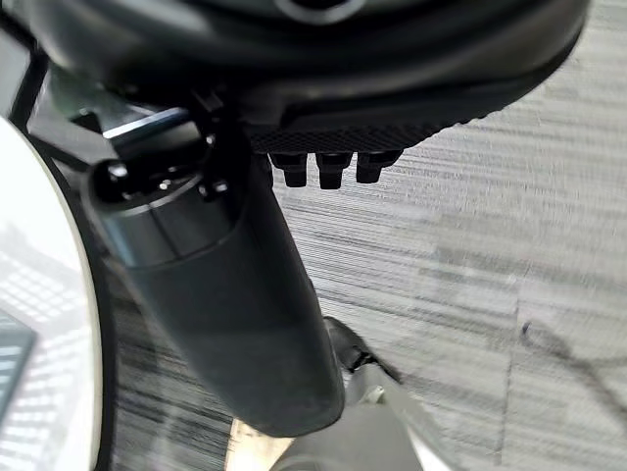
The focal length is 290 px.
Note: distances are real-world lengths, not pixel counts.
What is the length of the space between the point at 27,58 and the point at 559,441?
1477mm

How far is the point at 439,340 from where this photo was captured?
54.4 cm

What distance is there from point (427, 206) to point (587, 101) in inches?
14.87

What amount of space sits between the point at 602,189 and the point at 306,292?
0.726m

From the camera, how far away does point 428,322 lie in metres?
0.552

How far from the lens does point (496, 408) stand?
513 mm

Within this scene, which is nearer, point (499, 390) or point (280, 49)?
point (280, 49)

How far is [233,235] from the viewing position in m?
0.056

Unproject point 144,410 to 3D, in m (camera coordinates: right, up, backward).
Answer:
(-0.342, -0.337, -0.603)

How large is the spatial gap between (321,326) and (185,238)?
0.048 meters

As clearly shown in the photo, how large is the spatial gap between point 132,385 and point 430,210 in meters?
0.710

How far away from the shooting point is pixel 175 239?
0.169ft

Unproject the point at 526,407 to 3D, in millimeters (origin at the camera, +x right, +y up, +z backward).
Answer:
(368, -279, -506)

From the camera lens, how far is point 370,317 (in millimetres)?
571

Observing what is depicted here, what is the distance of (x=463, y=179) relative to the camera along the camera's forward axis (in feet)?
1.939

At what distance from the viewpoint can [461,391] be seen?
52.5 centimetres

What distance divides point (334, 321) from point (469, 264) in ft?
0.915

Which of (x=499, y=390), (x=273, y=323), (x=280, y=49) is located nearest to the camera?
(x=280, y=49)

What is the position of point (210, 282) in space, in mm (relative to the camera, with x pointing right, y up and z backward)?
(-20, -7, -58)

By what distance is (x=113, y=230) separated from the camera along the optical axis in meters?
0.051

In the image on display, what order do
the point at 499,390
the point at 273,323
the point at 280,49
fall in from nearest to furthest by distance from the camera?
1. the point at 280,49
2. the point at 273,323
3. the point at 499,390

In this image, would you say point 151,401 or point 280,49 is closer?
point 280,49

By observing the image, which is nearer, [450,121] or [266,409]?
[450,121]
